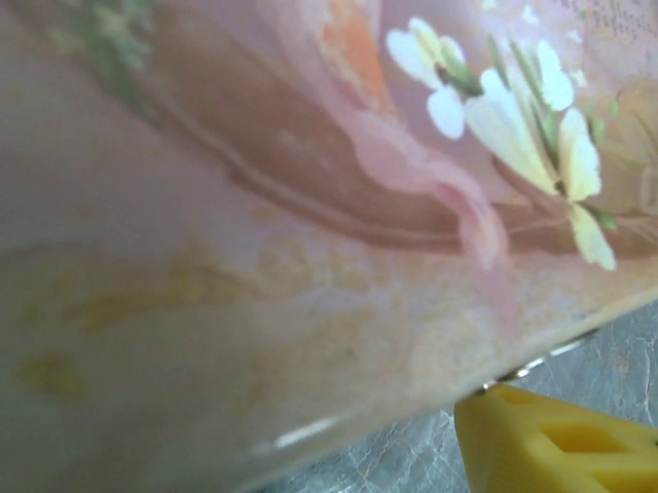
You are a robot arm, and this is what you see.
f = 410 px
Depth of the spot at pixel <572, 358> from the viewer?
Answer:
about 191 millimetres
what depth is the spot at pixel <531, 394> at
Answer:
about 81 millimetres
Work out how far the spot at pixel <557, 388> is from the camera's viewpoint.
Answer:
about 179 millimetres
